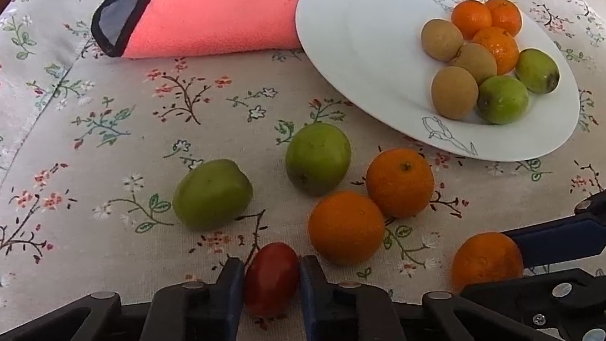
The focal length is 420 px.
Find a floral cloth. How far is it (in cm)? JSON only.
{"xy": [14, 139], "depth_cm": 22.2}
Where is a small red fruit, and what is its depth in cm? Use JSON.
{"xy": [271, 278], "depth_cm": 14.6}
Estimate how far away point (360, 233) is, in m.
0.163
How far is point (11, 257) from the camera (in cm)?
17.6
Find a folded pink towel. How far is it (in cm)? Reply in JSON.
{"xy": [214, 11], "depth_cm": 25.6}
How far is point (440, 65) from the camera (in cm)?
25.0
